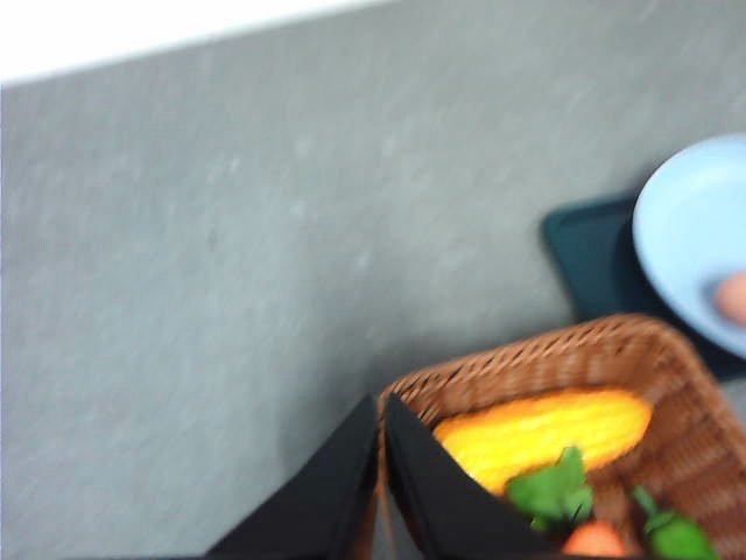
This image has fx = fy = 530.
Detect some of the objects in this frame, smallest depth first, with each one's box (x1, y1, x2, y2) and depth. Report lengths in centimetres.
green toy vegetable: [633, 487, 720, 560], 28.5 cm
green toy vegetable: [506, 447, 593, 531], 29.1 cm
yellow toy corn: [434, 387, 652, 494], 29.6 cm
brown wicker basket: [379, 315, 746, 560], 30.9 cm
dark teal tray: [542, 195, 746, 379], 43.8 cm
light blue plate: [633, 134, 746, 358], 44.0 cm

